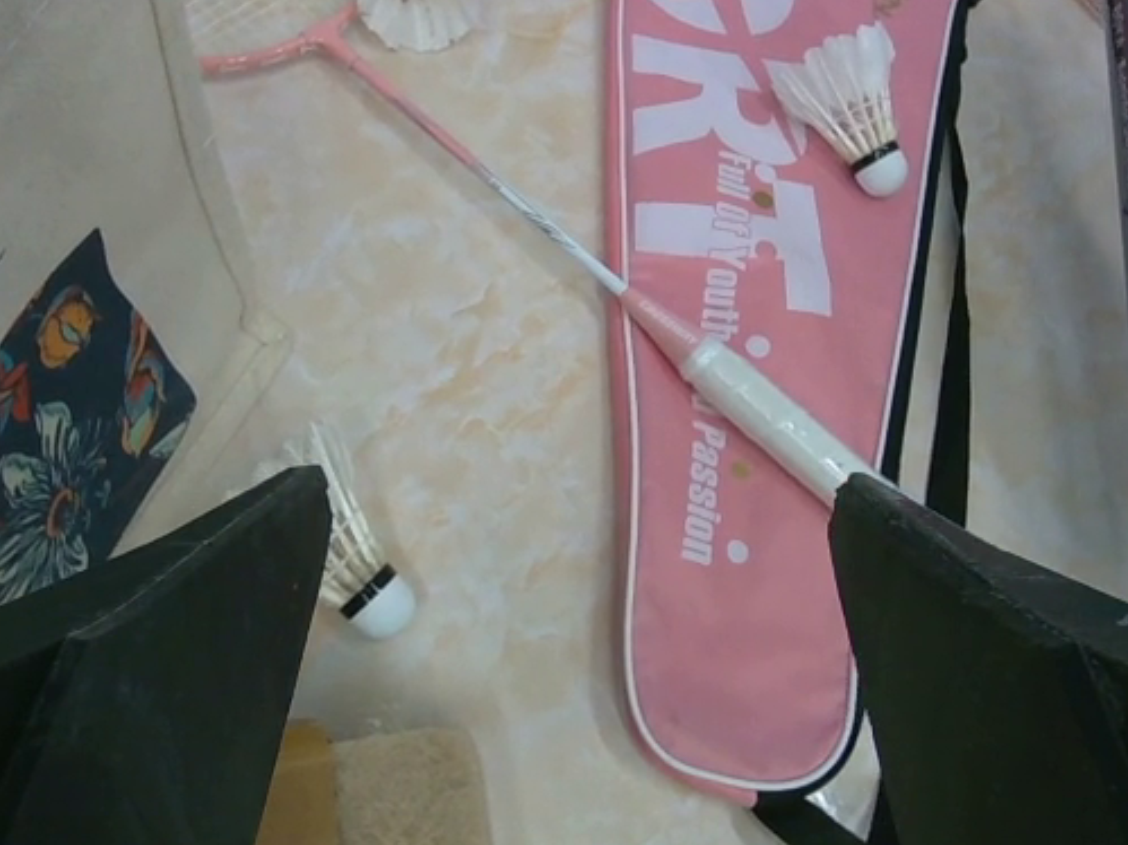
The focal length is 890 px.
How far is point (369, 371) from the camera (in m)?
0.399
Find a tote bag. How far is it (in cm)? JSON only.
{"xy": [55, 337], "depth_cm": 24.6}
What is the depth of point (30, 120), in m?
0.187
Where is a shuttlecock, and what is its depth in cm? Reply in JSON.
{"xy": [835, 93], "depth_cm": 45.8}
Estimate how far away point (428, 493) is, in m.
0.381
